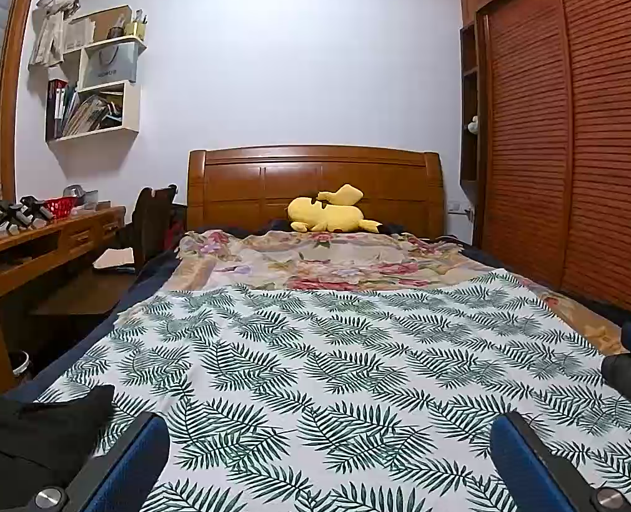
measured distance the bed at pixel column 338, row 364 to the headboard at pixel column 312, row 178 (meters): 1.5
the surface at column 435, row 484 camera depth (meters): 0.4
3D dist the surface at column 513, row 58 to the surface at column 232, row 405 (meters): 1.8
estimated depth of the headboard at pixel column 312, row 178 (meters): 2.0
